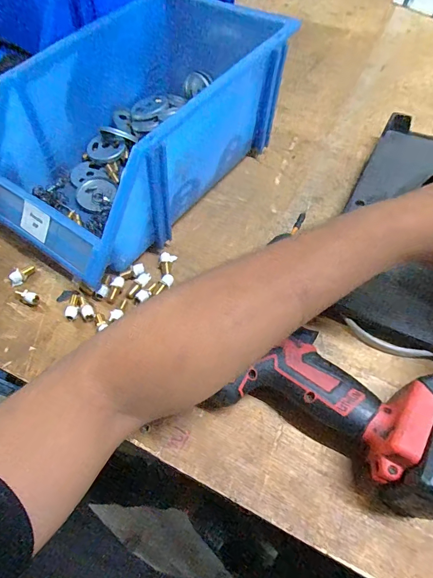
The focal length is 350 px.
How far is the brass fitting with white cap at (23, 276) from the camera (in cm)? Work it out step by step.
Edges: (10, 283), (34, 266)
Real size ≈ 3.3 cm
Size in the image = √((34 - 10)² + (283 - 266)²) = 29 px
Distance = focal length × real size / size in the image = 350 × 3.3 / 29 = 39.8 cm
